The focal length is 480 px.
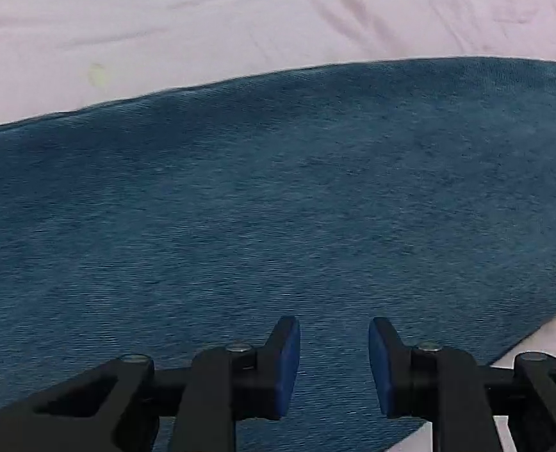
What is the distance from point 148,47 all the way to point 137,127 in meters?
0.087

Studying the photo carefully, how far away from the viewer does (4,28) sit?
29.0cm

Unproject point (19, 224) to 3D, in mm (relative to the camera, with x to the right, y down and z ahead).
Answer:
(-136, 0, 222)

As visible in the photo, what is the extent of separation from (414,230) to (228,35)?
0.197 metres

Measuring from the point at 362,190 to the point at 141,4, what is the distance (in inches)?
8.84

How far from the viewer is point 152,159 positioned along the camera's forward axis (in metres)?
0.252

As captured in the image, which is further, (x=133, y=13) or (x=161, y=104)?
(x=133, y=13)

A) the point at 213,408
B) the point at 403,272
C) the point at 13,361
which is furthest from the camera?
the point at 403,272

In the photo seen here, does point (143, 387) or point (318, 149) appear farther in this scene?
point (318, 149)

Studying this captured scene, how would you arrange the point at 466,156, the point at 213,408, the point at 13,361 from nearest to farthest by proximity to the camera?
1. the point at 213,408
2. the point at 13,361
3. the point at 466,156

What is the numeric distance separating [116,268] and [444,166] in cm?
20.6

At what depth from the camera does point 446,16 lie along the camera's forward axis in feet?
1.296

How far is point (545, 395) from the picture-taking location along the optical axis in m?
0.074

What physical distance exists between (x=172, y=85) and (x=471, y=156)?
0.207m

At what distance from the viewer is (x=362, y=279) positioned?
0.239 metres

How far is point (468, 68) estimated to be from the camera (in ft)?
1.092

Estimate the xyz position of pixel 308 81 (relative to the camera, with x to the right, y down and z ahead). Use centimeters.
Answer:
(1.8, -9.2, 29.0)

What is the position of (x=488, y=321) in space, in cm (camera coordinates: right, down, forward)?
(11.4, 5.3, 23.6)

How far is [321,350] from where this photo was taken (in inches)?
8.27

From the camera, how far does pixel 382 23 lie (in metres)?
0.368

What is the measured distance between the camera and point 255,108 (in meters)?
0.276

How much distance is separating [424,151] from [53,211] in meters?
0.225

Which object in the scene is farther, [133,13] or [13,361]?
[133,13]
